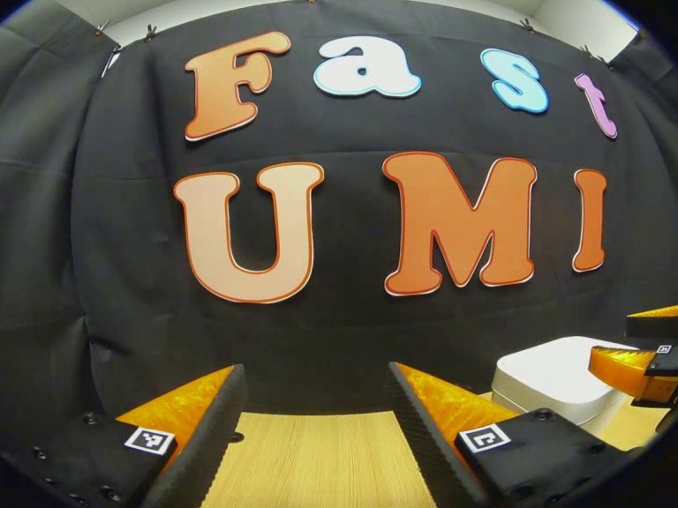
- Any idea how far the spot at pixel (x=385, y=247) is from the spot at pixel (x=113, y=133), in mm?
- Close to 513 millimetres.
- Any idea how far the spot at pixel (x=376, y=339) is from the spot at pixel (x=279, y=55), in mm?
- Close to 516 millimetres.
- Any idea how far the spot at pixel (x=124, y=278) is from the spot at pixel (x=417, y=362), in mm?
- Close to 482 millimetres.
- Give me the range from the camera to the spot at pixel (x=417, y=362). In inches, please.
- Roughly 15.4 inches from the viewpoint.
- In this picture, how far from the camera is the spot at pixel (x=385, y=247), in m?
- Its depth is about 0.369 metres.
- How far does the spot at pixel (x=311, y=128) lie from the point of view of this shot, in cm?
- About 34.1 centimetres from the camera.
